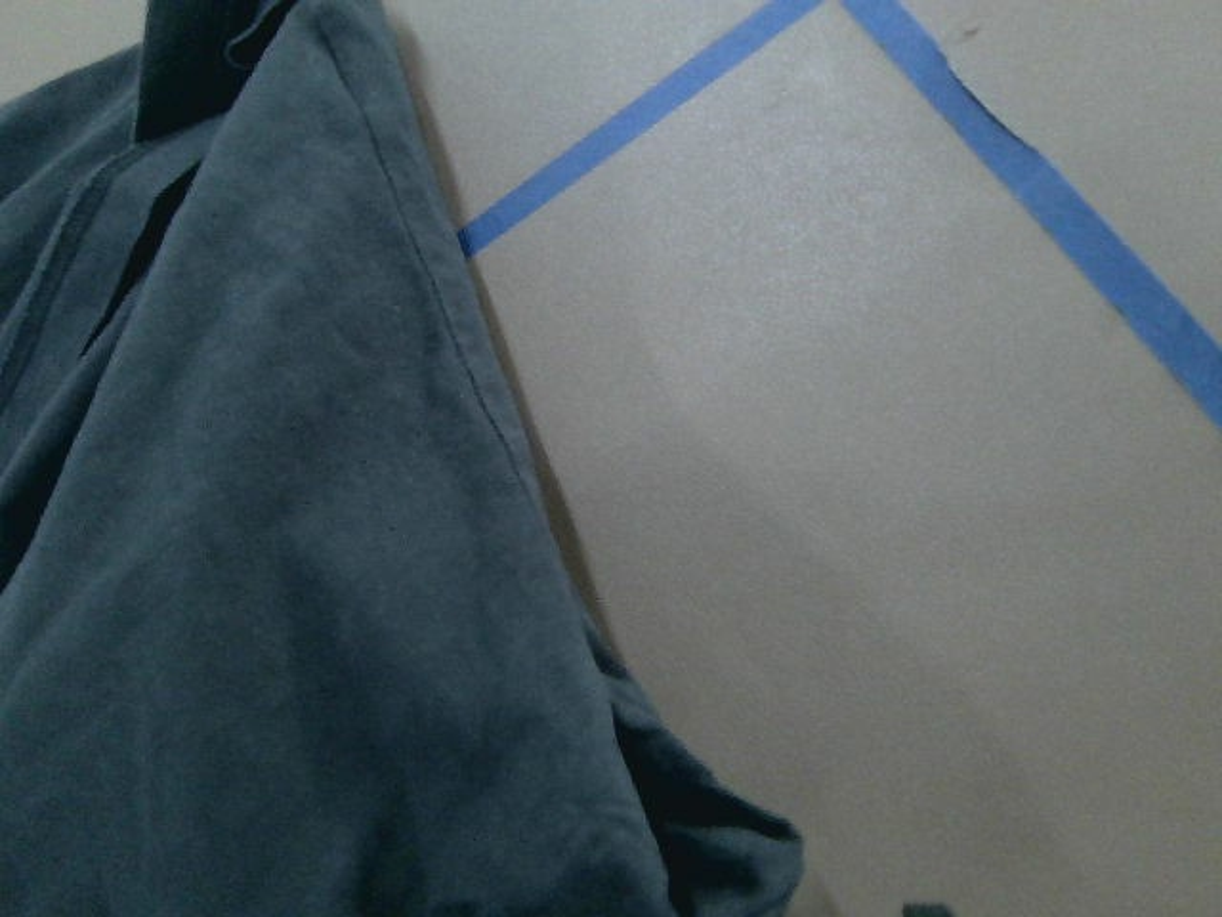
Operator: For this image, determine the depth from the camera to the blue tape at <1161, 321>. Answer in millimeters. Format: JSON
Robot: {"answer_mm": 172}
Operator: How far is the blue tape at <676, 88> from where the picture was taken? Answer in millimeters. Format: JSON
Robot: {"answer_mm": 229}
